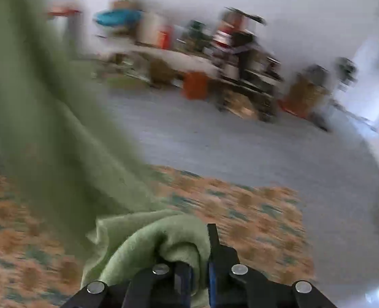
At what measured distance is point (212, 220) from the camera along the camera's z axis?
43.6 cm

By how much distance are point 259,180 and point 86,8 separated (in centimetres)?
245.9

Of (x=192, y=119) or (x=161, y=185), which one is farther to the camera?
(x=192, y=119)

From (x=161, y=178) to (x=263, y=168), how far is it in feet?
3.860

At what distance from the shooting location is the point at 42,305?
0.221 metres

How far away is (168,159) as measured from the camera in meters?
1.379

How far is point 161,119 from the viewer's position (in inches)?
64.11

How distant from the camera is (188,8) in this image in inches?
67.34

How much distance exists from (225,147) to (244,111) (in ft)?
1.642

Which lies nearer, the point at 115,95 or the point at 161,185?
the point at 161,185

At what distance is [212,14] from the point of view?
1729 millimetres

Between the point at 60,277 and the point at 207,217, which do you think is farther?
the point at 207,217

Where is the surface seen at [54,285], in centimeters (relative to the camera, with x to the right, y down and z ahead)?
(-24.0, 22.5, 25.6)

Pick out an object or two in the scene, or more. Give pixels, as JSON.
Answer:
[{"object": "green garment", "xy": [51, 126]}]

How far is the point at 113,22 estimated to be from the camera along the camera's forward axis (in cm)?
146.7

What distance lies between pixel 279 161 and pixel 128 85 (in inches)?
58.06

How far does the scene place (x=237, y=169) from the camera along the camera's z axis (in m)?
1.428

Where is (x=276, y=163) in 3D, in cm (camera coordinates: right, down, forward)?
(69.0, 6.9, 155.1)
